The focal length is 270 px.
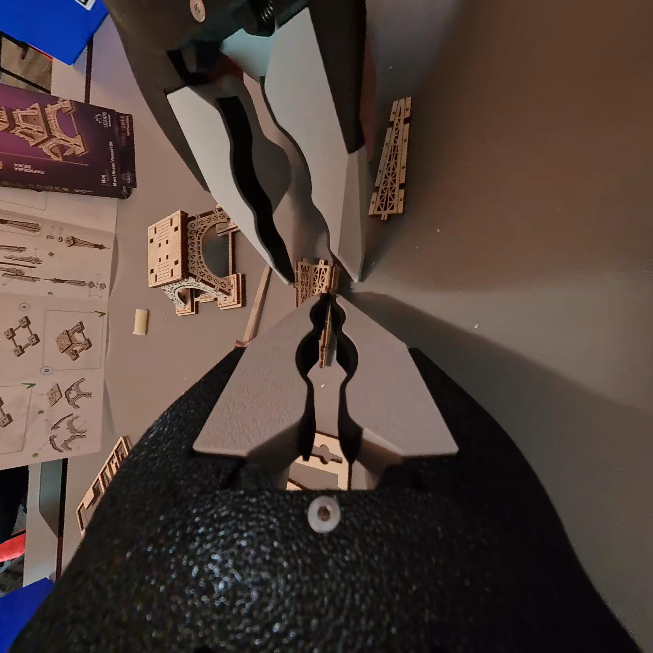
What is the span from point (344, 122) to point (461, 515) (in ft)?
0.391

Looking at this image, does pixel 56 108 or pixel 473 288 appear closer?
pixel 473 288

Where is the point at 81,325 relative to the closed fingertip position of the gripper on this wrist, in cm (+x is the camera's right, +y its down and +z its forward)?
(-27.8, 1.3, 15.8)

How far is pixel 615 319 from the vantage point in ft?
0.330

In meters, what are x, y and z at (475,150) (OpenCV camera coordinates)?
(0.069, -0.081, 0.126)

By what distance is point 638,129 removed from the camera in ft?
0.323

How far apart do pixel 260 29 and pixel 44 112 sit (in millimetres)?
334

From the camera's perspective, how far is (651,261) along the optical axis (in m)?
0.096

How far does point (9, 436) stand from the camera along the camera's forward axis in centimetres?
26.2

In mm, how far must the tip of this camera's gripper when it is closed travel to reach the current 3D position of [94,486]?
383

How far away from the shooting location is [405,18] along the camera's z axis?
0.475ft

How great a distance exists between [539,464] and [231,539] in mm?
123

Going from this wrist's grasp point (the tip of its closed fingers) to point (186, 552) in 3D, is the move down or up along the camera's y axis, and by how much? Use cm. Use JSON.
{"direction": "down", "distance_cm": 5.2}

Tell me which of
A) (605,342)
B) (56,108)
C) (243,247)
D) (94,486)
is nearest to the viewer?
(605,342)

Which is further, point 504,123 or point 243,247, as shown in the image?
point 243,247

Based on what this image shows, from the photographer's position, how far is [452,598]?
4.1 cm

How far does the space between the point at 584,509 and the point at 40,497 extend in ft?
2.251

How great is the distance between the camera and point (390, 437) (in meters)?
0.068

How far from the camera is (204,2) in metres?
0.088

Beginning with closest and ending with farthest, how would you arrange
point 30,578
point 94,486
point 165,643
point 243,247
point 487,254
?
point 165,643
point 487,254
point 243,247
point 94,486
point 30,578

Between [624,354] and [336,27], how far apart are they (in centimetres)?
14.6

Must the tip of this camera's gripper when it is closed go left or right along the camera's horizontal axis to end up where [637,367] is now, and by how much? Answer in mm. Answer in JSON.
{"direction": "right", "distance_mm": 111}

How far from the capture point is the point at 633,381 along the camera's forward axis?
0.098 meters

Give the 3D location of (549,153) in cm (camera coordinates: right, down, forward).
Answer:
(9.1, -7.1, 11.2)

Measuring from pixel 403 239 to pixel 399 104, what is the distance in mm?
70

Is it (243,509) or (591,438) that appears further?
(591,438)

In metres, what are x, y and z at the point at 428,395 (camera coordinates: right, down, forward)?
(0.029, 0.020, 0.079)
